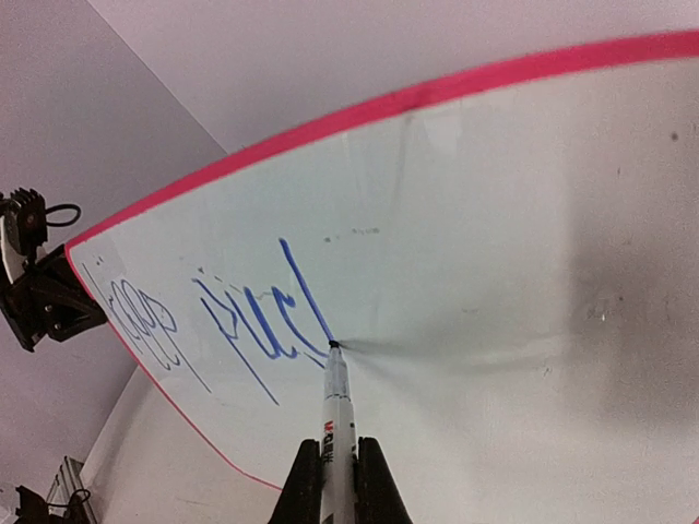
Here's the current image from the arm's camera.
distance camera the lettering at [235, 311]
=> about 6.8 in
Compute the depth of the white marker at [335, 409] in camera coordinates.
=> about 4.2 in
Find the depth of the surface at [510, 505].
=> about 6.7 in
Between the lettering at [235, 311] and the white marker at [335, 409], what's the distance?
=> about 3.4 in
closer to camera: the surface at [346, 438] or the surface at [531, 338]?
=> the surface at [346, 438]
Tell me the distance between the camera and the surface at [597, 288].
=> about 3.6 in
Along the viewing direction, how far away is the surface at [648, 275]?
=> about 3.2 in
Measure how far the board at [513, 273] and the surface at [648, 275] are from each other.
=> about 1.6 in
